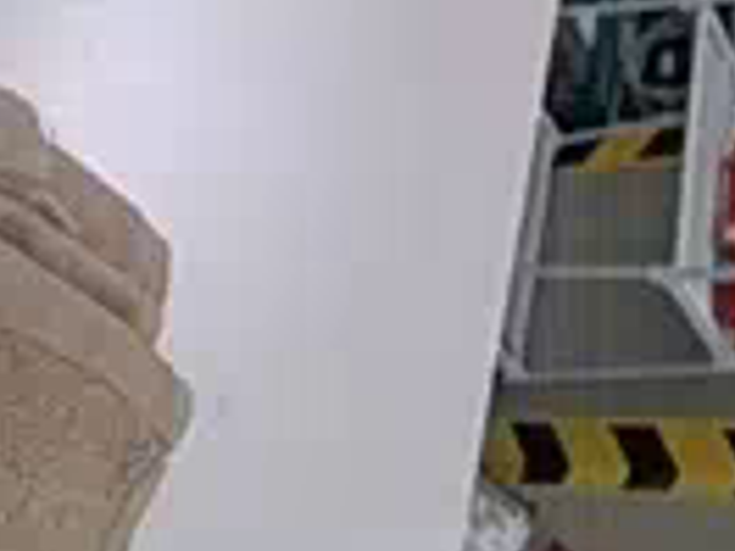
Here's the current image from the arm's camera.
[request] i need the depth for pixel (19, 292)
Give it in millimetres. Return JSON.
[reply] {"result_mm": 275}
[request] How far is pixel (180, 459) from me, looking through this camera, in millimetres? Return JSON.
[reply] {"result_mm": 354}
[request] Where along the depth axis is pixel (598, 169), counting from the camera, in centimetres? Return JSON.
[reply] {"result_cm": 248.1}
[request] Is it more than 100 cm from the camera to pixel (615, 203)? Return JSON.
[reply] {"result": true}
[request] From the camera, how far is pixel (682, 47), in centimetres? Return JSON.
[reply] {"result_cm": 255.1}
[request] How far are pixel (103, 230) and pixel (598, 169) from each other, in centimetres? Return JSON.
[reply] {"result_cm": 224.2}
